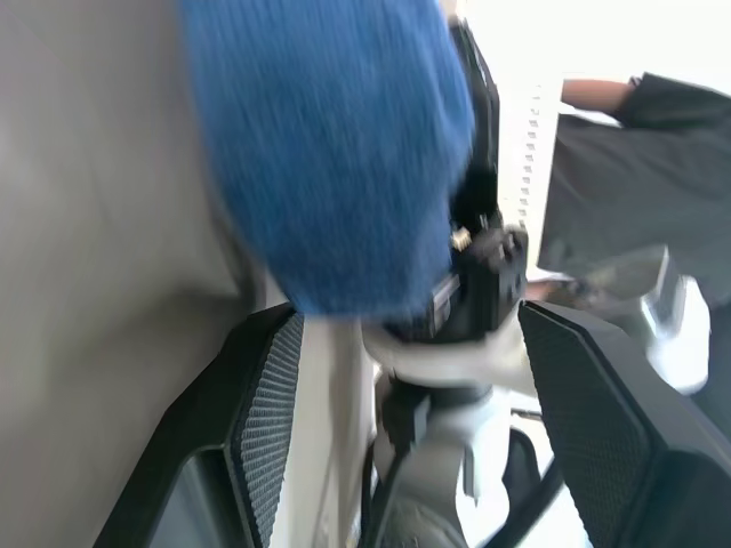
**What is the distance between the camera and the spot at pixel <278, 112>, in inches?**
Maybe 2.5 in.

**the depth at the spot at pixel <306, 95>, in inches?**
The depth is 2.5 in.

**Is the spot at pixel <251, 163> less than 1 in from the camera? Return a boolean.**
False

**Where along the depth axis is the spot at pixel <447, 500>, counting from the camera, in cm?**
Close to 18.5 cm.

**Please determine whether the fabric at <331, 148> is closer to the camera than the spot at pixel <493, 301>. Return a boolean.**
True

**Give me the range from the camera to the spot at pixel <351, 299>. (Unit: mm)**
Close to 80 mm.

